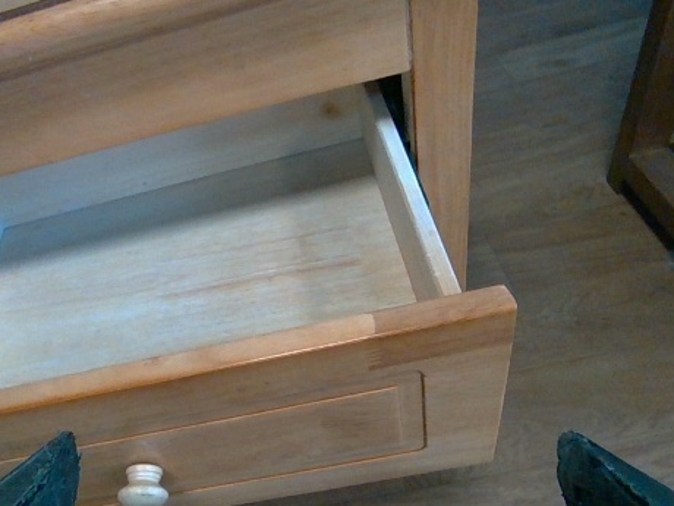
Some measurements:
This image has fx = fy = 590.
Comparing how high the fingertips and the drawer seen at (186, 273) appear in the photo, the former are lower.
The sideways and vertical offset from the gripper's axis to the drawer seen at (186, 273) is 6 centimetres left and 12 centimetres down.
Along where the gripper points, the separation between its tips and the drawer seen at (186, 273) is 31 centimetres.
